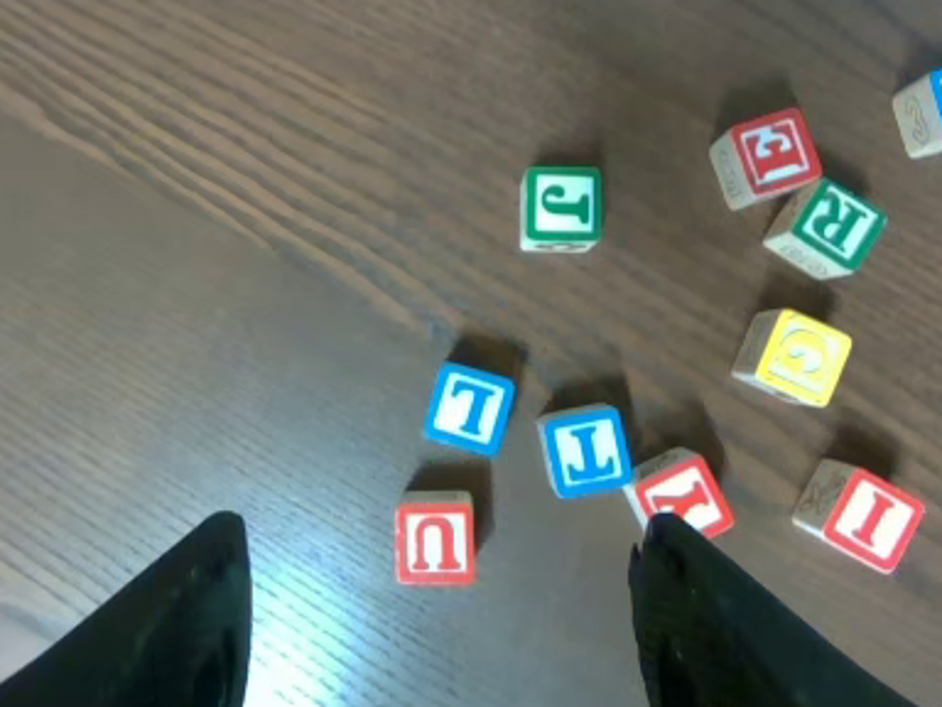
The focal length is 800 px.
<question>Which direction, right or left, gets the cube near (791, 354) over to the blue block near (474, 396)?</question>
<answer>Left</answer>
<question>If the gripper moves 8 cm forward, will its fingertips undershoot the blue block near (474, 396)? Write 1 for yes and 0 for no.</question>
<answer>1</answer>
<question>Will moving the gripper forward by 44 cm overshoot the cube near (791, 354) at the fingertips? Write 1 for yes and 0 for no.</question>
<answer>1</answer>
